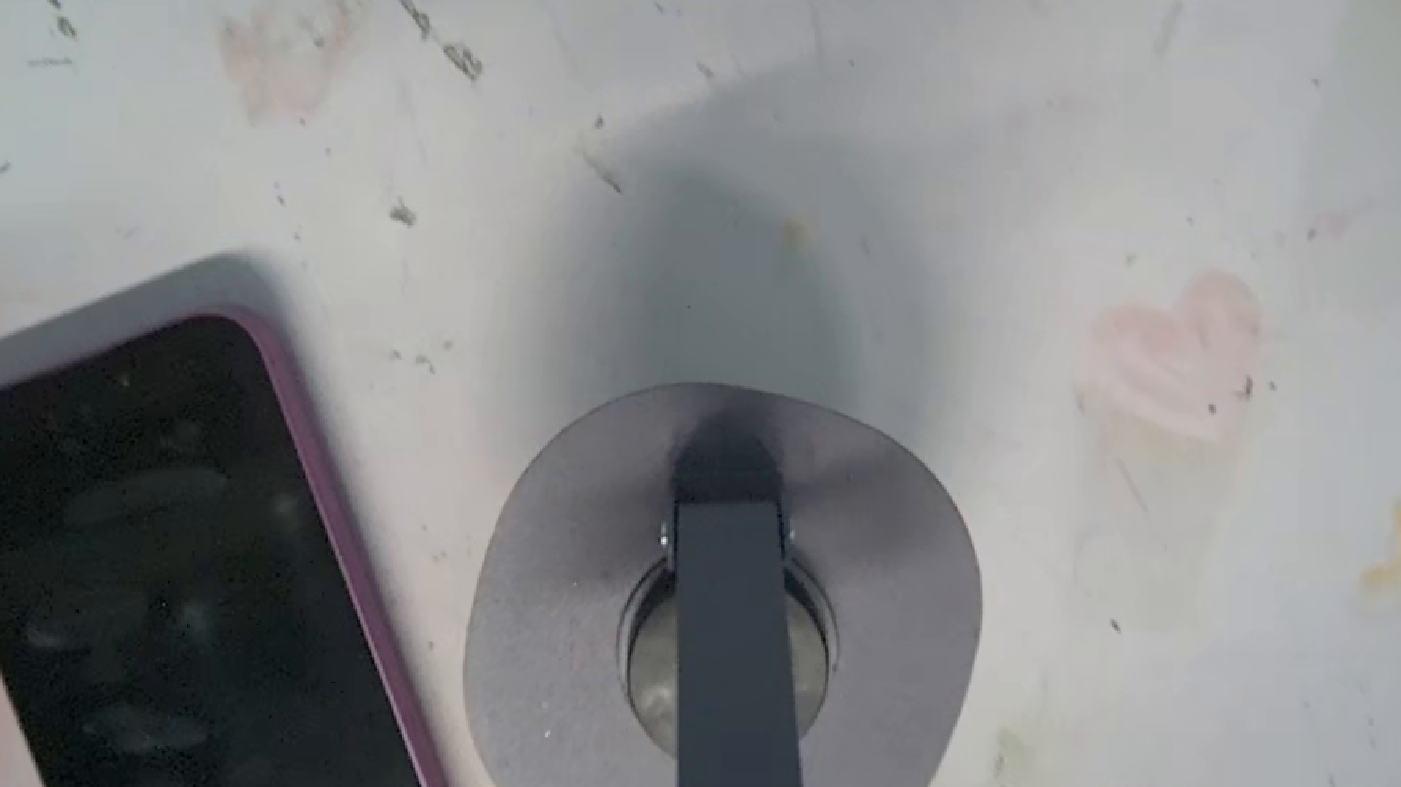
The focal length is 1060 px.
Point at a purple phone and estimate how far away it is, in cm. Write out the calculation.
Pixel: (140, 501)
Endpoints: (30, 749), (383, 614)
Span in pixels = sqrt((383 - 30)^2 + (749 - 614)^2) = 378 px
True span: about 7.4 cm
Depth = focal length * true span / span in pixels = 1060 * 7.4 / 378 = 20.8 cm
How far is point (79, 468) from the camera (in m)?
0.209
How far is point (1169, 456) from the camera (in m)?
0.226
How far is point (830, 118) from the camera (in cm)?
22.2
